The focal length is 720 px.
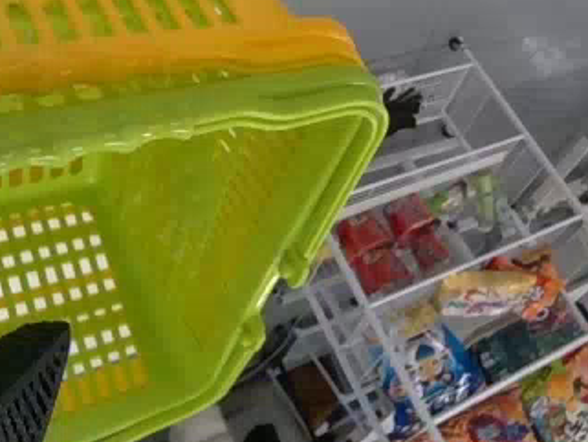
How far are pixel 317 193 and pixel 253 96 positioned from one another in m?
0.098

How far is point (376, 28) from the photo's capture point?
1.889 meters

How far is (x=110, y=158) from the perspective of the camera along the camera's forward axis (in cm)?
53.6

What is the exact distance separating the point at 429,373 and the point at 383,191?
0.458 m

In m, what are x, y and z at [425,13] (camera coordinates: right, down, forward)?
(0.367, -0.576, 1.937)

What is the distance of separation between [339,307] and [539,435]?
5.690 ft

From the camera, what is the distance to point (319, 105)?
24.7cm

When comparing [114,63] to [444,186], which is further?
[444,186]

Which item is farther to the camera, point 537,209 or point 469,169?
point 537,209

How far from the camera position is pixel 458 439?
1.692 m

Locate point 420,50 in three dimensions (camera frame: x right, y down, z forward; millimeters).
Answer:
(376, -507, 2085)

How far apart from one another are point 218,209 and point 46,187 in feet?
0.645

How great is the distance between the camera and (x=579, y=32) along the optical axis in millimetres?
2474

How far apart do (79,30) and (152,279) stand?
0.313m

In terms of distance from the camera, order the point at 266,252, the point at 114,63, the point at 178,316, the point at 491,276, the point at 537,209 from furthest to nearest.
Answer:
the point at 537,209 → the point at 491,276 → the point at 178,316 → the point at 266,252 → the point at 114,63

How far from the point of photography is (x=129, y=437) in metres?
0.517

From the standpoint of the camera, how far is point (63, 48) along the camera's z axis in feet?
0.751

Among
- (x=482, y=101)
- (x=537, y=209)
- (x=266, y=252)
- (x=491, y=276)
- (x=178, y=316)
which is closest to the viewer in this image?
(x=266, y=252)

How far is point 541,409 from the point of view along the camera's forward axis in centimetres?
178.5

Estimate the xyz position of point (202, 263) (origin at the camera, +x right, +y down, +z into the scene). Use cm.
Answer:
(-5.5, 2.5, 45.5)

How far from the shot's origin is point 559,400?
1.795 m

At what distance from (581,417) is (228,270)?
1638 mm

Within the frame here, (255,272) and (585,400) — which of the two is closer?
(255,272)
